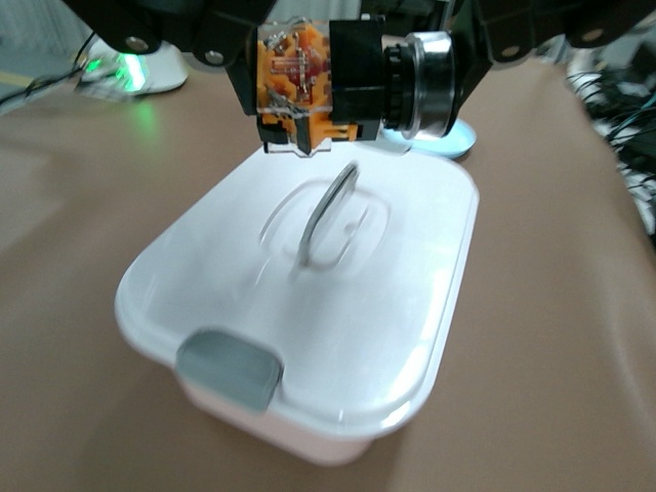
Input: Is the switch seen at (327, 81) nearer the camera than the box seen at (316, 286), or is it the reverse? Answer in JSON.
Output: {"result": "switch"}
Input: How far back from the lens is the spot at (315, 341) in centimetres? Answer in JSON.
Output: {"result_cm": 26.2}
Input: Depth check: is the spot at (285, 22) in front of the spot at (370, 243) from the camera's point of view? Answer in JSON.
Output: {"result": true}
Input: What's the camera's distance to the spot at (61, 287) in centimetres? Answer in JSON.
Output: {"result_cm": 48.1}
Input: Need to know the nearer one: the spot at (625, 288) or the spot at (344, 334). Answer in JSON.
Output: {"result": "spot at (344, 334)"}
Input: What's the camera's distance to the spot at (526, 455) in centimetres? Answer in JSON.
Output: {"result_cm": 36.5}
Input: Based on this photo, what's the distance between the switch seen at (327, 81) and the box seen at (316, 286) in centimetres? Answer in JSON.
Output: {"result_cm": 18.7}
